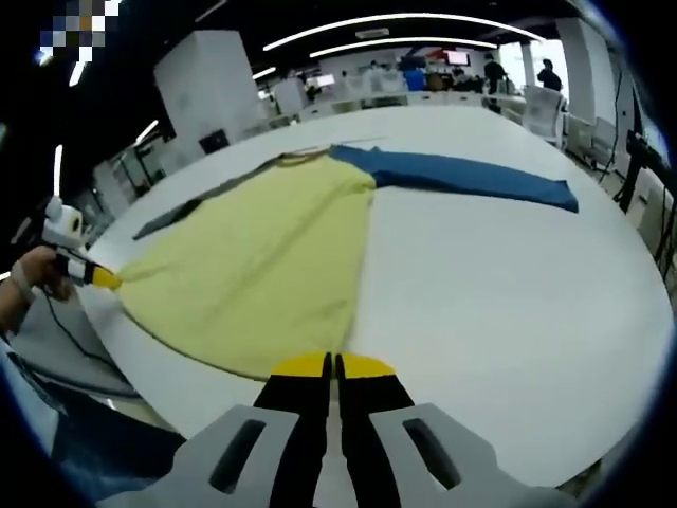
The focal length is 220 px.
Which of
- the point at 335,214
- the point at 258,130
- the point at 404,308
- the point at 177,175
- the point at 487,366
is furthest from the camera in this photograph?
the point at 258,130

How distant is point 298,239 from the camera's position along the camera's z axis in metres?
0.23

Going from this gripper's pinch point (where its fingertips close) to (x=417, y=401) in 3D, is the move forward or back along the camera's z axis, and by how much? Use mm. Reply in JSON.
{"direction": "back", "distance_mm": 32}

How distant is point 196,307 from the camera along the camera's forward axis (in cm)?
19.0

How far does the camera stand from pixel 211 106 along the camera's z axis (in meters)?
2.12

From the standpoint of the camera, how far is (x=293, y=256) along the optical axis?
0.690ft

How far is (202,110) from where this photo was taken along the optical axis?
2.16 meters

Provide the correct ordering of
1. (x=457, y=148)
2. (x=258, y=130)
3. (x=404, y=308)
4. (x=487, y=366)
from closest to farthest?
(x=487, y=366) < (x=404, y=308) < (x=457, y=148) < (x=258, y=130)

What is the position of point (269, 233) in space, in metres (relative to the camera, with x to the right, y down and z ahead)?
(-0.075, -0.025, 0.252)

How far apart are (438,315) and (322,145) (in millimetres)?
499

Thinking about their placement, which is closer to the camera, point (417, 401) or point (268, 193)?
point (417, 401)

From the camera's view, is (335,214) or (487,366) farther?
(335,214)

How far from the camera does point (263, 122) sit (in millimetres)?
2269

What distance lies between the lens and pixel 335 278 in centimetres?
17.6

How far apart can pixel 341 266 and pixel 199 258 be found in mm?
193

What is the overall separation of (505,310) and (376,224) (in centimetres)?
14.3

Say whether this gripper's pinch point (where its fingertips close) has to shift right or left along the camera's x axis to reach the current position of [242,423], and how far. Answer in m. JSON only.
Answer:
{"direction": "left", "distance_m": 0.040}

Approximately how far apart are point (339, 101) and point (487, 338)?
2537 mm

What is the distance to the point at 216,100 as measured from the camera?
2050 mm

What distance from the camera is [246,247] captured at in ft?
0.80

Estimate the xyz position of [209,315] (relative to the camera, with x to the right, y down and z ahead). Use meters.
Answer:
(-0.113, 0.056, 0.178)

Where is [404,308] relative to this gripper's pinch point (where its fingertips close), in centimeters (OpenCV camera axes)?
(3.6, -1.9, 1.5)

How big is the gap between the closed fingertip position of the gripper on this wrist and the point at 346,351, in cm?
0.6

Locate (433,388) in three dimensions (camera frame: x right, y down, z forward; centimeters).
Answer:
(5.5, 7.4, 9.8)

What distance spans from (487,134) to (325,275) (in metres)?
0.52

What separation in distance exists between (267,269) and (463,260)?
0.17 metres

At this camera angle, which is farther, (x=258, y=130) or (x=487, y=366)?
(x=258, y=130)
